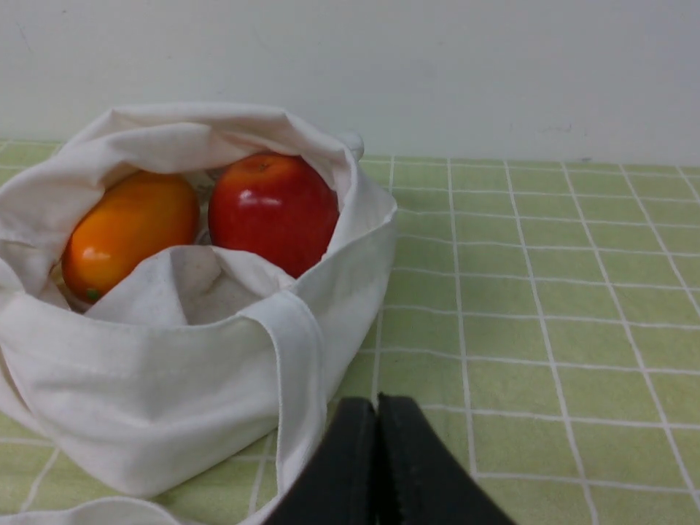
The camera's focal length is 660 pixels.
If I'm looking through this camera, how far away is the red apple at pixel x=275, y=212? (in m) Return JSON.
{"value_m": 0.35}
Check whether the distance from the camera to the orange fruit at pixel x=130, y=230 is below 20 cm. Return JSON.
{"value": false}
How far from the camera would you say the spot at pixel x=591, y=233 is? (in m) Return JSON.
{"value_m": 0.46}
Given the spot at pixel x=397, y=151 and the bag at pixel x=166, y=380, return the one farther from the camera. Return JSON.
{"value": "spot at pixel x=397, y=151"}
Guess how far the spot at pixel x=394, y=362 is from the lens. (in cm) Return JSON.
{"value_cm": 35}
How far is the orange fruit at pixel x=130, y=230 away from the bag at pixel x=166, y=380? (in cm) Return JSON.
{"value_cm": 11}
